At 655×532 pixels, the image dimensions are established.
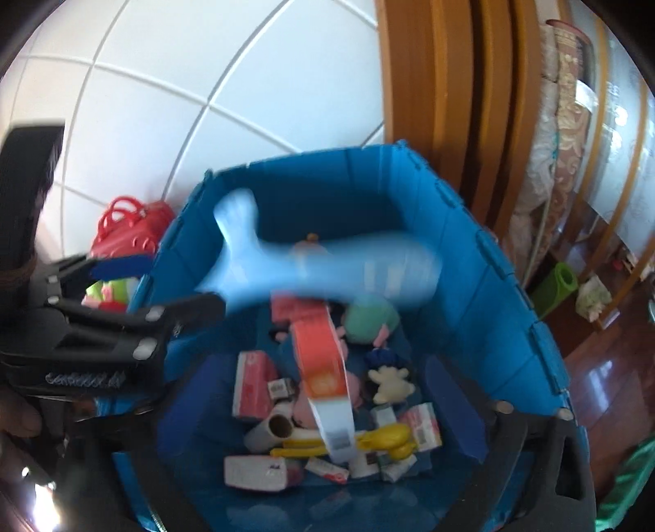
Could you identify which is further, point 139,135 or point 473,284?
point 139,135

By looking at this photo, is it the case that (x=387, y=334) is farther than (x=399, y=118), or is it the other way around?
(x=399, y=118)

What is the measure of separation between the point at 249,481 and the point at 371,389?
24.1cm

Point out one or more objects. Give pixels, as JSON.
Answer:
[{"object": "orange-and-white cardboard box", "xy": [326, 377]}]

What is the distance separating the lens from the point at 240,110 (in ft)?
1.675

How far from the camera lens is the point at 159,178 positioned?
58.2 centimetres

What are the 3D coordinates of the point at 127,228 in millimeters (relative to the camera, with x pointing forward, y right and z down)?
(516, -521, -137)

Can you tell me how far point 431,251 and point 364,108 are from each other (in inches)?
18.44

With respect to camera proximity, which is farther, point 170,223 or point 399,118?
point 170,223

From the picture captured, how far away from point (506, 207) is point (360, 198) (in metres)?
0.574

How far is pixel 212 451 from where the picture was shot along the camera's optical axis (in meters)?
0.272

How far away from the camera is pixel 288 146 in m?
0.612

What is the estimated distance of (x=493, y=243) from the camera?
0.709 ft

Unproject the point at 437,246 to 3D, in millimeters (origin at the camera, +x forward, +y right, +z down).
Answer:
(330, 163, -47)

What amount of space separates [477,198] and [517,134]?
0.833 ft

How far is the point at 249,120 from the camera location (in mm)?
536

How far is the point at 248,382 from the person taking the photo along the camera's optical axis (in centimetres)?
37.4

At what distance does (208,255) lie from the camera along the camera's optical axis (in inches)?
15.52
